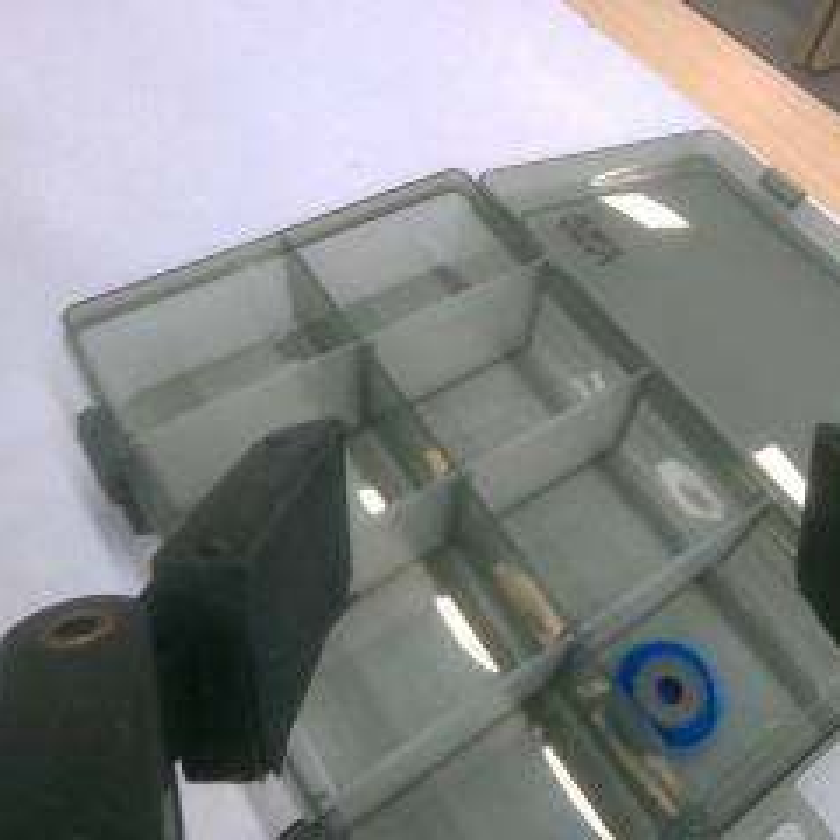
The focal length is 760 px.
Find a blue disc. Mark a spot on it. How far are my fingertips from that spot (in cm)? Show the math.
Where the fingertips would meet: pixel (565, 478), depth ≈ 11.2 cm
Blue disc: pixel (663, 673), depth ≈ 19.9 cm
Ahead = object depth − fingertip depth = 19.9 − 11.2 = 8.7 cm
Right of the fingertips ≈ 3.3 cm
Down from the fingertips ≈ 5.8 cm
Distance = √(ahead² + right² + down²) = √(8.7² + 3.3² + 5.8²) = 11.0 cm
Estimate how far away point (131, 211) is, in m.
0.279
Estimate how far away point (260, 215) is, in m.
0.286
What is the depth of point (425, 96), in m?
0.339
